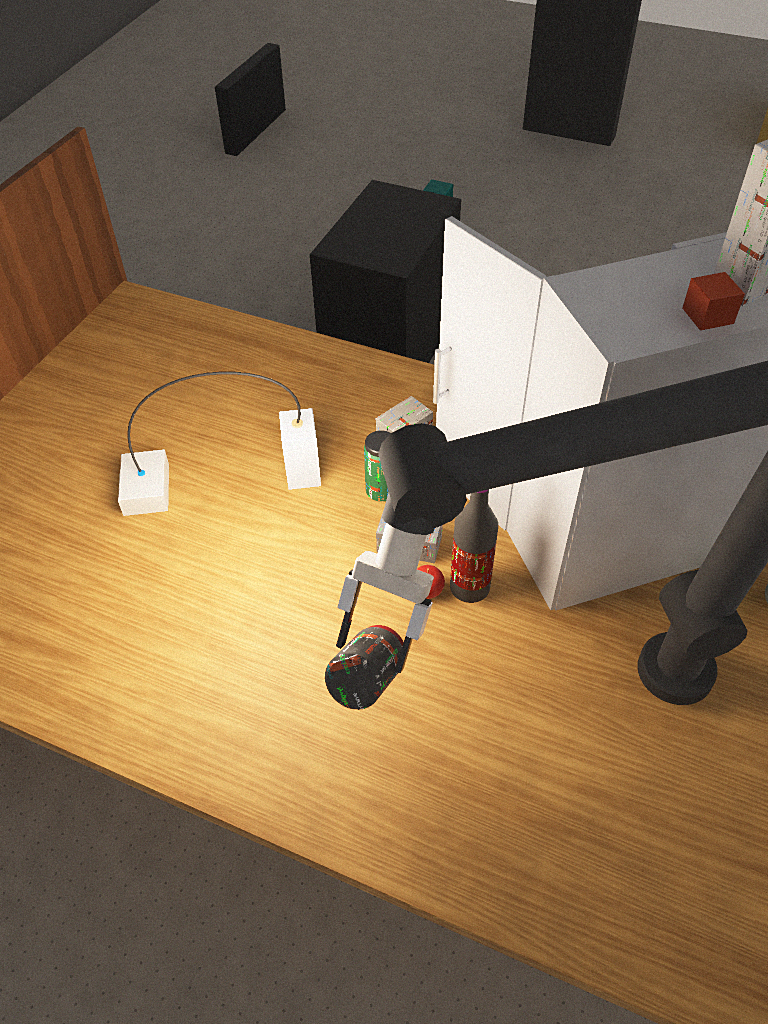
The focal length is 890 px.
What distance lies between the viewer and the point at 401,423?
1749mm

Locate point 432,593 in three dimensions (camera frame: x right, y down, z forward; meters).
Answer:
(0.089, 0.149, 1.625)

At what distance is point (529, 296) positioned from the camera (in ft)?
4.421

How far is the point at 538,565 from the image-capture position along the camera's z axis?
1640mm

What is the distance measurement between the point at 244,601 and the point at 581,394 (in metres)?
0.744

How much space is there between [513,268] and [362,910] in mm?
1458

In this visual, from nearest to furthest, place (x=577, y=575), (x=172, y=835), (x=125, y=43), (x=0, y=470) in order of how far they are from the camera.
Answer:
(x=577, y=575), (x=0, y=470), (x=172, y=835), (x=125, y=43)

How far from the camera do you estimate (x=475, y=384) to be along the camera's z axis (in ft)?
5.194

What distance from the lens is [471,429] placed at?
166.9 cm

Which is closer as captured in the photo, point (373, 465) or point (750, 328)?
point (750, 328)

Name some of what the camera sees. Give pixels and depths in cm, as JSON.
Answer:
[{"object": "bottle", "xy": [473, 549], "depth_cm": 152.9}, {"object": "cube", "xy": [713, 301], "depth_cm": 119.1}]

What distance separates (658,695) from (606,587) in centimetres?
22.1

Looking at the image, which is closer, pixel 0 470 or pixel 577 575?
pixel 577 575

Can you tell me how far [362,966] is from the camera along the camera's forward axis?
1.939 m

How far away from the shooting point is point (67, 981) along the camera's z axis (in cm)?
192.7

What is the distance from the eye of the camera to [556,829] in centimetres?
137.9

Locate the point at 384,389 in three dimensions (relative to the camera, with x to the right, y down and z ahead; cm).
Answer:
(0.1, -28.0, 203.3)

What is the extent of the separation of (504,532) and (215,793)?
735mm
